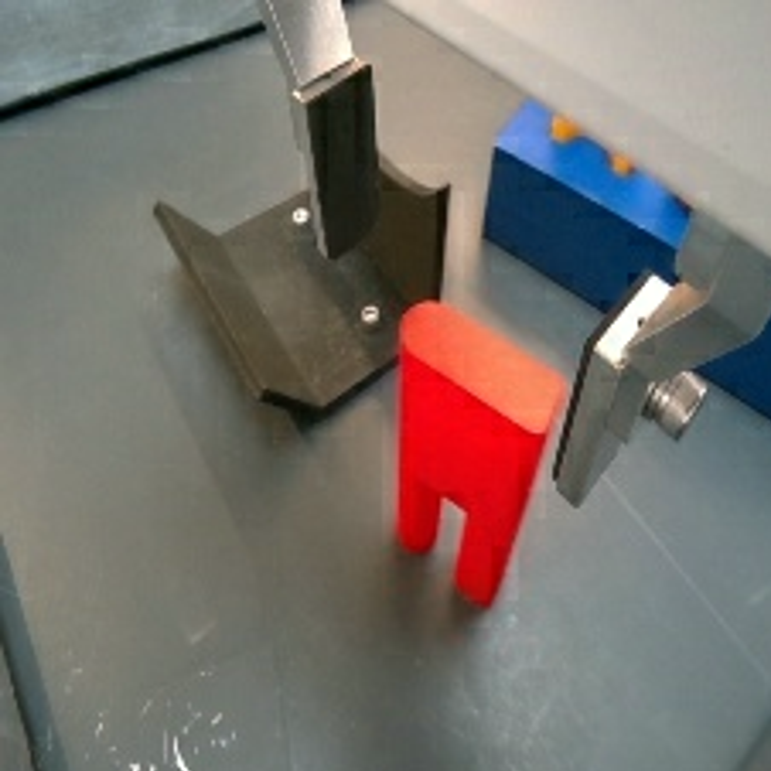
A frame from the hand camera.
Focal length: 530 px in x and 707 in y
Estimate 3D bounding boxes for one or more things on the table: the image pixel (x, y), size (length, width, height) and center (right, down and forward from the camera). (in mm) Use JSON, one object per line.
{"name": "red plastic block", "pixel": [475, 411], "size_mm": [51, 22, 101], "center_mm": [29, 32, 200]}

